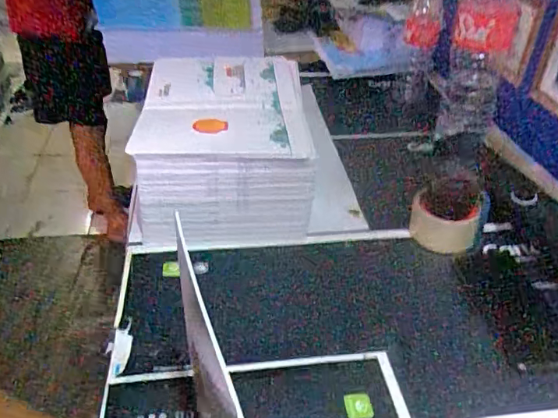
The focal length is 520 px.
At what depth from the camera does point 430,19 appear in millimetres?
945

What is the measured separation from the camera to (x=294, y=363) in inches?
20.60

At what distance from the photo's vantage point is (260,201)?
0.64 m

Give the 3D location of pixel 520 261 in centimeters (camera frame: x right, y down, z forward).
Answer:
(30.3, 6.6, 64.8)

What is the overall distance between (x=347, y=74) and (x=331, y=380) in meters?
0.74

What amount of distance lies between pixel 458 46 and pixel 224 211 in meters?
0.45

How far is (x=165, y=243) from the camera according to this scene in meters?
0.66

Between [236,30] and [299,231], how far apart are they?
24.42 inches

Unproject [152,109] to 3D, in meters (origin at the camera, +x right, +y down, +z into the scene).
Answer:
(-0.174, -0.137, 0.711)

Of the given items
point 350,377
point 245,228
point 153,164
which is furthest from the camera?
point 245,228

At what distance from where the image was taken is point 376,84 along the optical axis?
1.06 m

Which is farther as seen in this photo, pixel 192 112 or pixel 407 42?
pixel 407 42

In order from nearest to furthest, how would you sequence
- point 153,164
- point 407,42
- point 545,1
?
point 153,164
point 545,1
point 407,42

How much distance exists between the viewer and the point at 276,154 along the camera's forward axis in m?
0.59

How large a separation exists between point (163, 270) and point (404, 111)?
0.58 m

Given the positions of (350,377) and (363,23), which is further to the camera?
(363,23)

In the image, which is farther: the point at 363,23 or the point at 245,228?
the point at 363,23

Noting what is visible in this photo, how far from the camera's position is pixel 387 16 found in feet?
3.53

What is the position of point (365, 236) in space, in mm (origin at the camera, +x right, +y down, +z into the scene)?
(115, 37, 691)

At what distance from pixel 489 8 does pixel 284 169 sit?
1.349 ft

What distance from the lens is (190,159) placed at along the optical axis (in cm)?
59.0

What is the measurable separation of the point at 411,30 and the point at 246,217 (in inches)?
22.26

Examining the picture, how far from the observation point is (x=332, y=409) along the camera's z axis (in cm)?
48.3
